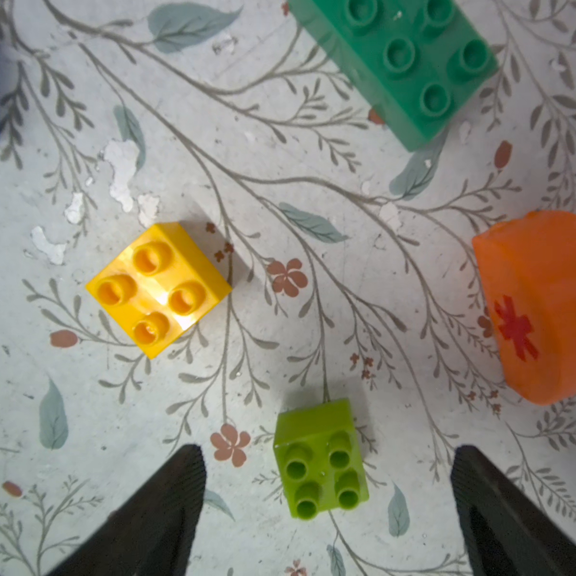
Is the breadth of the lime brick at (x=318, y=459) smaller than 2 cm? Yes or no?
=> no
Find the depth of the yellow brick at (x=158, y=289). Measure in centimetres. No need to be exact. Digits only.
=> 11
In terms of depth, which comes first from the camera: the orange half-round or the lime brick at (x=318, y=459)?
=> orange half-round
